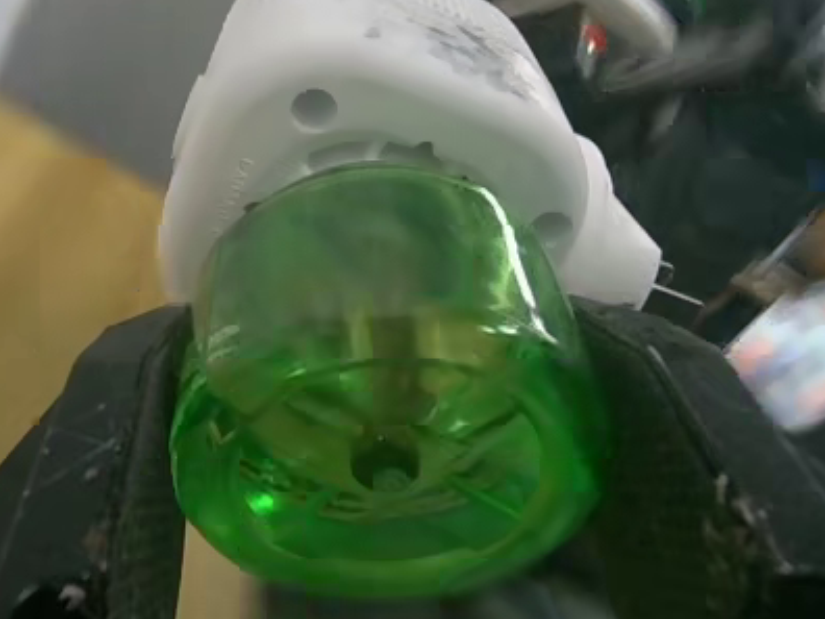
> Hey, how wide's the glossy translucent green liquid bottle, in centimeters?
4.0
